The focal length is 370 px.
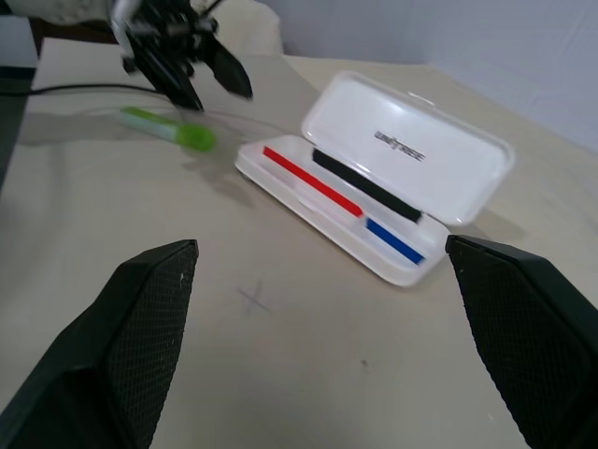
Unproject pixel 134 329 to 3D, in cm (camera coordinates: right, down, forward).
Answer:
(-2.7, 1.8, 6.3)

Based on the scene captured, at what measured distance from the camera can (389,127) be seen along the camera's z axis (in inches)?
13.86

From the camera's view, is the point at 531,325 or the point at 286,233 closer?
the point at 531,325

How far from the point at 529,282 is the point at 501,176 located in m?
0.270

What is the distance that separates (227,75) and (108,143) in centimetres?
14.4

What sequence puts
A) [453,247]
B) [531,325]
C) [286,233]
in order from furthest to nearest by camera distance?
[286,233], [453,247], [531,325]

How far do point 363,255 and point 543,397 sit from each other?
0.215 metres

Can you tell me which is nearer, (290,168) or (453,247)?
(453,247)

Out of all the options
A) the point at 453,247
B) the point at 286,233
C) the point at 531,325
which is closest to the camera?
the point at 531,325

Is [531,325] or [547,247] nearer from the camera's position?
[531,325]

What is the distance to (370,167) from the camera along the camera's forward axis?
35.3 cm

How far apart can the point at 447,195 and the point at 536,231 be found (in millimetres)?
144

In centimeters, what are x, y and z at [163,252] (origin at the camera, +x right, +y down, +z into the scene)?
(-3.0, 0.7, 8.5)

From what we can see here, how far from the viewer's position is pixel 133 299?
6.5 centimetres

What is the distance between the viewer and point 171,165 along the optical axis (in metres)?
0.357

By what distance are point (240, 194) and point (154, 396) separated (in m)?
0.281

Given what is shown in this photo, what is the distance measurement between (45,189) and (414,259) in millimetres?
306

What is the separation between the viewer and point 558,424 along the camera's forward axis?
6.0cm

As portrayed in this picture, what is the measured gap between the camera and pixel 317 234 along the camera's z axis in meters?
0.314

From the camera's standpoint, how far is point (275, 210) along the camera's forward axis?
33.2cm

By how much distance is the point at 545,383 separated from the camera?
63mm

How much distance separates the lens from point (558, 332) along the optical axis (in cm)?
6.1

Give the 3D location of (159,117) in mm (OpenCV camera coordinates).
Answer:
(-146, -115, 396)
